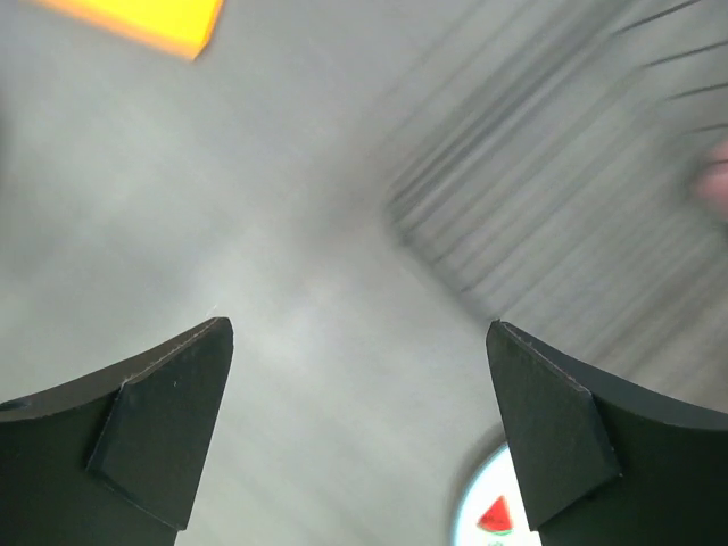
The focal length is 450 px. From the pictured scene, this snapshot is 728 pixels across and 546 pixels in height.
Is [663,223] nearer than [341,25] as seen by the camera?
No

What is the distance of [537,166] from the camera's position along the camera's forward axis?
33.9cm

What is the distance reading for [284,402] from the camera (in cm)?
35.2

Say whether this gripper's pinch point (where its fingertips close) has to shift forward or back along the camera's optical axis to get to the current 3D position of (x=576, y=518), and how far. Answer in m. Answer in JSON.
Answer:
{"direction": "back", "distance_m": 0.063}

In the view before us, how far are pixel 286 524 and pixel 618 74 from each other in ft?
1.448

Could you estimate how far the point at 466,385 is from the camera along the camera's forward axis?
14.00 inches

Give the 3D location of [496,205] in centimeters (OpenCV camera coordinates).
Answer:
(10.0, -5.2, 34.1)

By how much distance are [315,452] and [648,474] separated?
0.325m

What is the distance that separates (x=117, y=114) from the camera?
1.066ft

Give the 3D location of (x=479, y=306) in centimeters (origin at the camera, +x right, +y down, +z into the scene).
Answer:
(8.9, 2.7, 34.9)

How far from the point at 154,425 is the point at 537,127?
330mm

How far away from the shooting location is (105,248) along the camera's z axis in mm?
335

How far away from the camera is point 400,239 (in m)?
0.342

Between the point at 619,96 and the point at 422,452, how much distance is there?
0.317m

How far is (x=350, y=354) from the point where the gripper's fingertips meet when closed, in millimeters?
206

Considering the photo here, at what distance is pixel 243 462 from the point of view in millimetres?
356

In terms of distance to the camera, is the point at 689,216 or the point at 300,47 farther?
the point at 689,216

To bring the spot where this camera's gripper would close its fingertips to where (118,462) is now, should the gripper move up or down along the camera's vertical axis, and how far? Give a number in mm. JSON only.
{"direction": "down", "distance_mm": 17}

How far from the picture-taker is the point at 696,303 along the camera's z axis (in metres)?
0.354

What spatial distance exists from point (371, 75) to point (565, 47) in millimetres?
148

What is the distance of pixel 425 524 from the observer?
36.7 centimetres

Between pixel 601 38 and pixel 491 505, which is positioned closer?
pixel 601 38

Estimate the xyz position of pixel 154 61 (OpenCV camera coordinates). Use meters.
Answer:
(-0.154, -0.154, 0.322)

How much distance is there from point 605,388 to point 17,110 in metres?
0.408

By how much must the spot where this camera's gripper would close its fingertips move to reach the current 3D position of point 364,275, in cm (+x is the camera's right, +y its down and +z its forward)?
(0.2, -1.5, 19.4)
